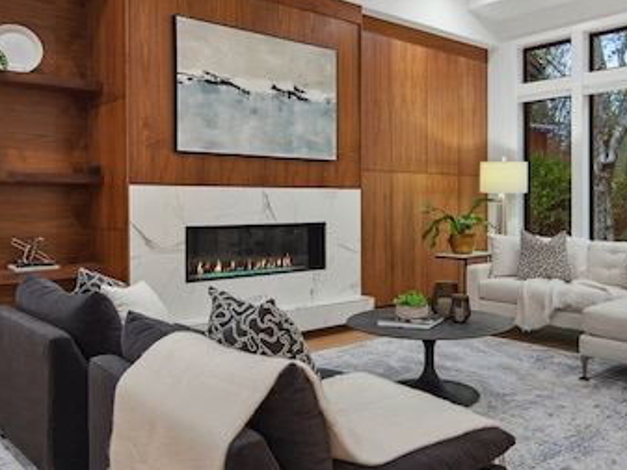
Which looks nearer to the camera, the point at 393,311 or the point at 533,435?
the point at 533,435

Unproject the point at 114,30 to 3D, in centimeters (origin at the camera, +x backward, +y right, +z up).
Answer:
(-466, -140, 146)

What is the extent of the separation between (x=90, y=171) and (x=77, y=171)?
0.75 ft

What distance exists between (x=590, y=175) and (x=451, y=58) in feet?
6.50

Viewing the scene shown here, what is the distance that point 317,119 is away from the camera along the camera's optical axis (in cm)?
550

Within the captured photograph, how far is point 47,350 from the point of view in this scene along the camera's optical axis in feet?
8.48

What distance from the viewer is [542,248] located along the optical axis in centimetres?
506

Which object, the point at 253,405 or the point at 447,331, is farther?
the point at 447,331

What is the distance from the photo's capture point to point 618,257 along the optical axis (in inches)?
186

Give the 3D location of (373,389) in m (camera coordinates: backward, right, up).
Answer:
(-2.40, 0.23, -0.59)

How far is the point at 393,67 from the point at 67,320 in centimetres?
452

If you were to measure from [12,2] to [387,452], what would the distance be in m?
4.42

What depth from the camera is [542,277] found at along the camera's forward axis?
4.99 metres

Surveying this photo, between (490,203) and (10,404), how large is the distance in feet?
17.6

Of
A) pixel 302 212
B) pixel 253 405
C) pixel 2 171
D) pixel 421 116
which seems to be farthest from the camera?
pixel 421 116

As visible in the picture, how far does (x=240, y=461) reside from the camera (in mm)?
1420

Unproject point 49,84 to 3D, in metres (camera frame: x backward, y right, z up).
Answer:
(-4.63, -1.83, 1.06)

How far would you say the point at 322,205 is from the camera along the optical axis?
5574 mm

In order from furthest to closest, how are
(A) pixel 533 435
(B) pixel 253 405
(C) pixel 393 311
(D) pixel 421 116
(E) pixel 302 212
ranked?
(D) pixel 421 116, (E) pixel 302 212, (C) pixel 393 311, (A) pixel 533 435, (B) pixel 253 405

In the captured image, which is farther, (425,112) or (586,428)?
(425,112)

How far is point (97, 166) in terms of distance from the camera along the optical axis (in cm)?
489

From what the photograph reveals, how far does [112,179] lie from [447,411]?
3383mm

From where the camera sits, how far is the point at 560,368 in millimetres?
4164
